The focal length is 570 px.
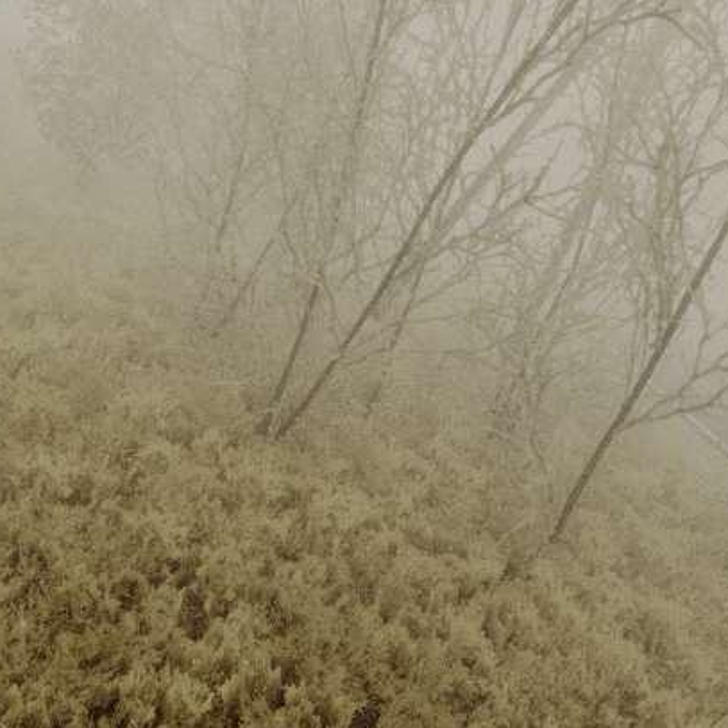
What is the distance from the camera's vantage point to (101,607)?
4.63 metres

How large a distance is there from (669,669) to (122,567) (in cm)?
597

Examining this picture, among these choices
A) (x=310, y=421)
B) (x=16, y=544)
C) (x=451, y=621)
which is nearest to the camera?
(x=16, y=544)

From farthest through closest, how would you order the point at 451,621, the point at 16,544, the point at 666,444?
1. the point at 666,444
2. the point at 451,621
3. the point at 16,544

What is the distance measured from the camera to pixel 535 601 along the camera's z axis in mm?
6946

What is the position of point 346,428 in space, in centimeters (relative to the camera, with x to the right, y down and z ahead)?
(-26, 84, 809)

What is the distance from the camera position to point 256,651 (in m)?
4.86

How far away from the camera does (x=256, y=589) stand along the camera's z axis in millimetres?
5611

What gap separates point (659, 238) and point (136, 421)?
621 cm

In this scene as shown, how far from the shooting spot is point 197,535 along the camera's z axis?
18.8 feet

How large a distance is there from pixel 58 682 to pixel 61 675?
0.15 feet

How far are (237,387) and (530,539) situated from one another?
4.38 metres

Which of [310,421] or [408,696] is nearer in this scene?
[408,696]

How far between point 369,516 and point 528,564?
82.2 inches

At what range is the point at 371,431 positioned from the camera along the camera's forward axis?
28.0 ft

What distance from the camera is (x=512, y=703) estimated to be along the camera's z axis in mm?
5648

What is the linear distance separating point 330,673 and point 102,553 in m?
2.13

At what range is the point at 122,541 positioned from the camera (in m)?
5.18

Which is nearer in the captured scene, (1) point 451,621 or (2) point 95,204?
(1) point 451,621

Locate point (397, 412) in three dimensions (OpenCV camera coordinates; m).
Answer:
(0.53, 0.72, 9.39)

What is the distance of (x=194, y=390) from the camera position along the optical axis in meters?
7.19

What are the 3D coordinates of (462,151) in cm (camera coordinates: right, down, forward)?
(97, -214, 551)

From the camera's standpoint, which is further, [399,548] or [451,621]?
[399,548]
